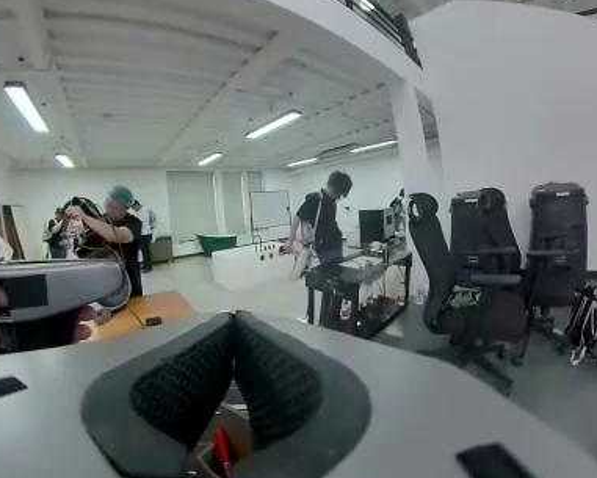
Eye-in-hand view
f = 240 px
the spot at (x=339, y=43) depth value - 162.4 centimeters.
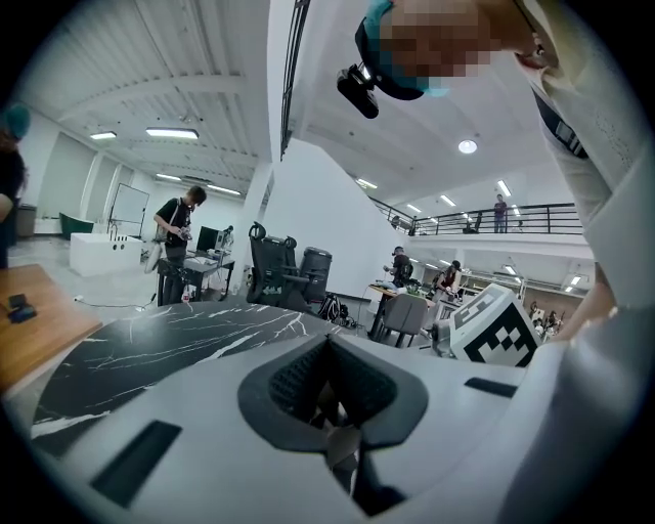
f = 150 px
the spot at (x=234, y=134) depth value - 216.1 centimeters.
